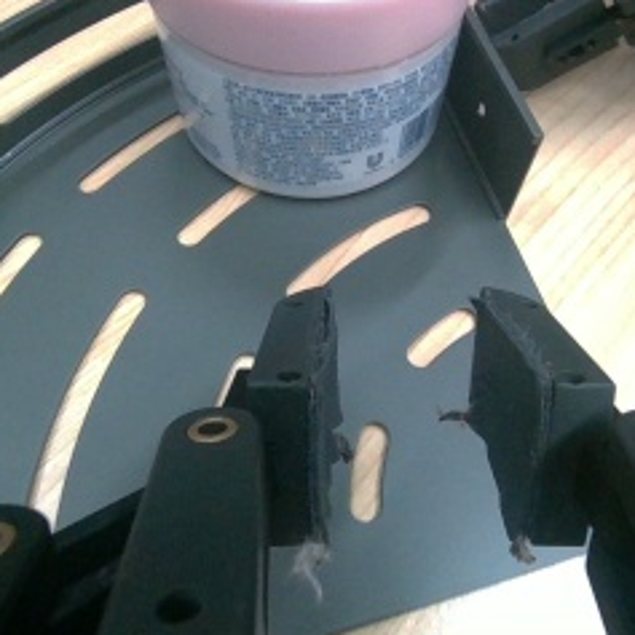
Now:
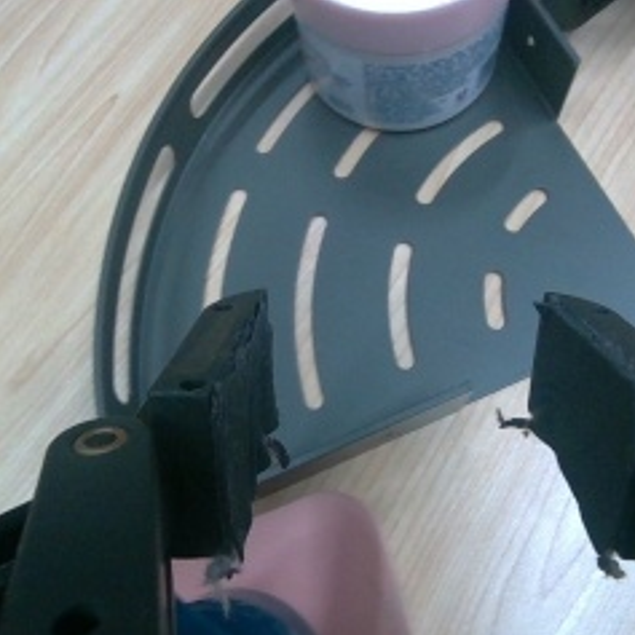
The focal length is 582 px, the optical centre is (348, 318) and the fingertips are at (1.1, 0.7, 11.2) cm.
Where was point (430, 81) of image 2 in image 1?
[323, 126]
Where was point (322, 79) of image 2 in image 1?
[190, 110]
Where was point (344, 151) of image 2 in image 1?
[201, 210]
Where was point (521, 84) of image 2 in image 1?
[462, 163]
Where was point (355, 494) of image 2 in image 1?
out of view
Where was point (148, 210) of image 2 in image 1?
out of view
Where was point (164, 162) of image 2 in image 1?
out of view
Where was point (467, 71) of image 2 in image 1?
[383, 124]
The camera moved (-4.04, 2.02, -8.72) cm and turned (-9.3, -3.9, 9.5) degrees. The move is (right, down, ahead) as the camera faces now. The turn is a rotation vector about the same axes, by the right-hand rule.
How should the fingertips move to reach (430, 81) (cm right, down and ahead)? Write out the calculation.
Match in image 1: (323, 126)
Lens distortion: small
Corrected for the turn = (323, 126) rotated by (9.3, 3.9, -9.5) degrees = (321, 19)
Shift in x = 321 - 430 = -109 px
Pixels from centre = 321 - 348 = -27 px
Depth = (focal length * move right - pixels from centre * move ahead) / shift = (582 * (-4.04) - (-27) * (-8.72)) / (-109) = (-2351.28 - 235.44) / (-109) = -2586.72 / (-109) = 23.7 cm
Right of the camera = (x - centre x) * depth / focal length = (430 - 348) * 23.7 / 582 = 3.3 cm
Down from the camera = (y - centre y) * depth / focal length = (81 - 318) * 23.7 / 582 = -9.7 cm
From the fingertips = (right, down, depth) - fingertips = (3.3, -9.7, 23.7) - (1.1, 0.7, 11.2) = (2.2, -10.4, 12.5) cm
Would closing now pinch that exact spot? no
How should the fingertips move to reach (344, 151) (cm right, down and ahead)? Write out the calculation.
Match in image 1: (201, 210)
Lens distortion: small
Corrected for the turn = (201, 210) rotated by (9.3, 3.9, -9.5) degrees = (213, 135)
Shift in x = 213 - 344 = -131 px
Pixels from centre = 213 - 348 = -135 px
Depth = (focal length * move right - pixels from centre * move ahead) / shift = (582 * (-4.04) - (-135) * (-8.72)) / (-131) = (-2351.28 - 1177.2) / (-131) = -3528.48 / (-131) = 26.9 cm
Right of the camera = (x - centre x) * depth / focal length = (344 - 348) * 26.9 / 582 = -0.2 cm
Down from the camera = (y - centre y) * depth / focal length = (151 - 318) * 26.9 / 582 = -7.7 cm
From the fingertips = (right, down, depth) - fingertips = (-0.2, -7.7, 26.9) - (1.1, 0.7, 11.2) = (-1.3, -8.4, 15.7) cm
Would closing now pinch that exact spot? no
